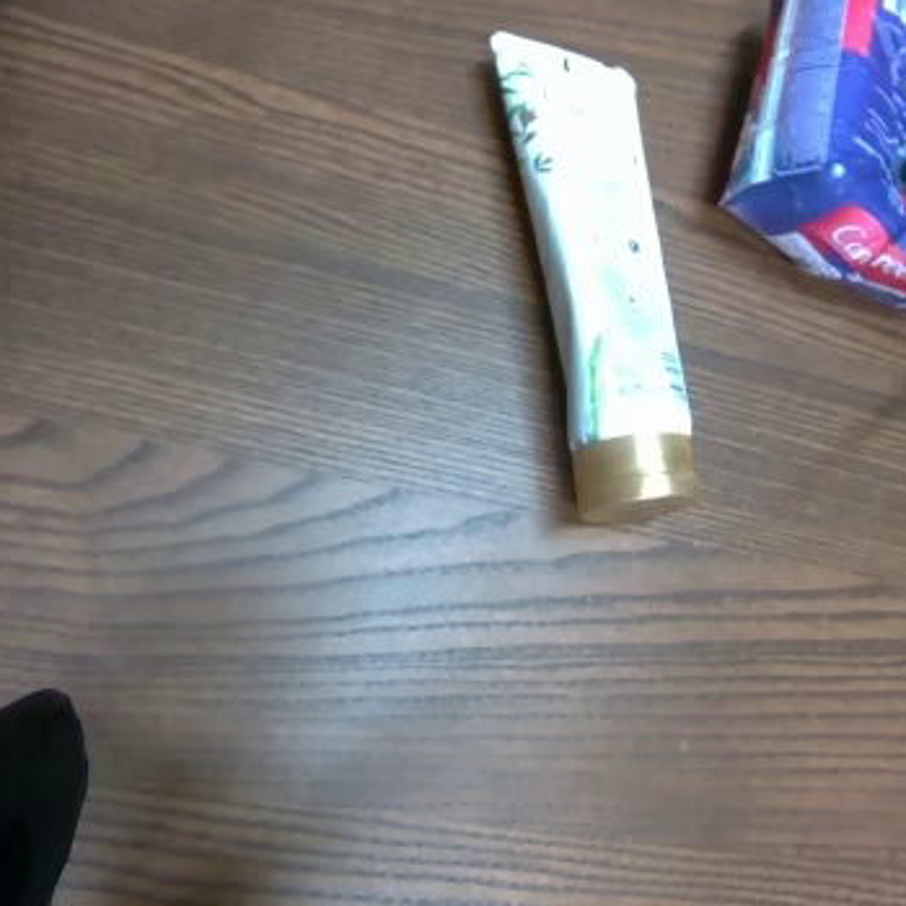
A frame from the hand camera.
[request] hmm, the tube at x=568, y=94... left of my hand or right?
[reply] right
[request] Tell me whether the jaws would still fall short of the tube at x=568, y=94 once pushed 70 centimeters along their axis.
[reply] No
